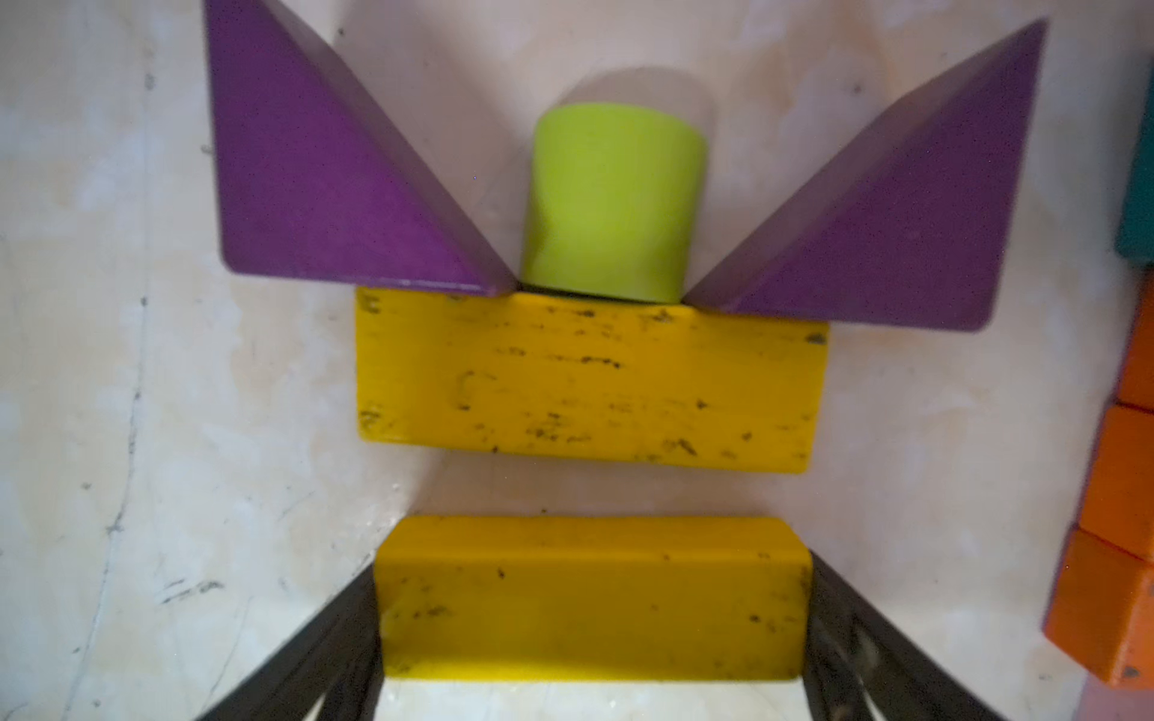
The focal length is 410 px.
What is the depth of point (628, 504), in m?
0.10
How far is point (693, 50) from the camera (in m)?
0.09
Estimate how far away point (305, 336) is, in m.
0.09
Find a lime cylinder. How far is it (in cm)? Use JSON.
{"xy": [612, 199], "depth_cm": 7.0}
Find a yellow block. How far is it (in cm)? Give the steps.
Pixel: (589, 599)
Opposite edges: (378, 598), (808, 599)
Apparent span = sqrt((808 - 378)^2 + (599 - 598)^2) = 430 px
Real span: about 8.8 cm
Depth = focal length * real span / apparent span = 410 * 8.8 / 430 = 8.4 cm
